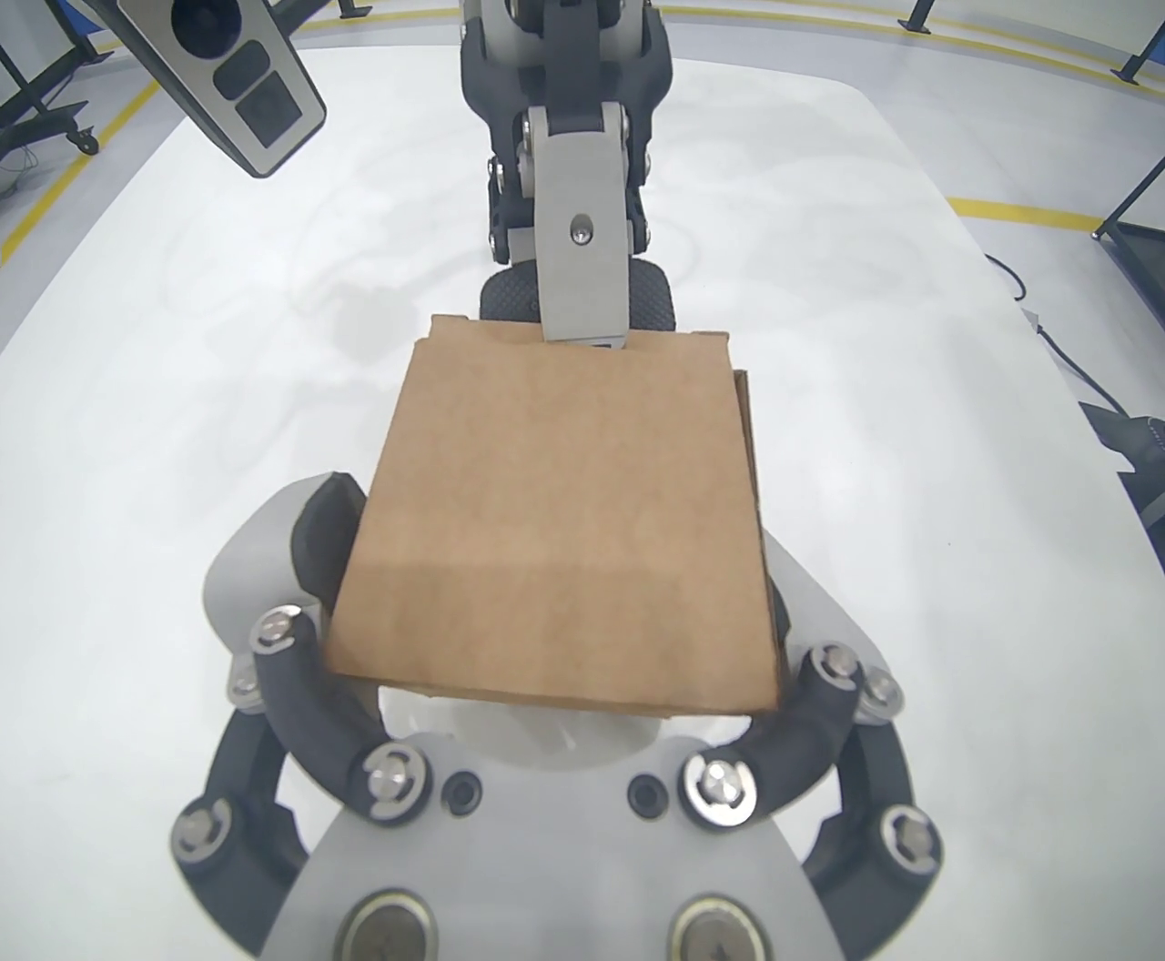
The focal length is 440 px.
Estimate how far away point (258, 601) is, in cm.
7.9
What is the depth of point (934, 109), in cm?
158.7
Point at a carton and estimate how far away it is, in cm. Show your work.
Pixel: (562, 527)
Edges: (366, 504), (761, 528)
Span in pixels = sqrt((761 - 366)^2 + (528 - 504)^2) = 396 px
True span ≈ 8.2 cm
Depth = focal length * true span / span in pixels = 440 * 8.2 / 396 = 9.1 cm
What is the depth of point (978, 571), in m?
0.172
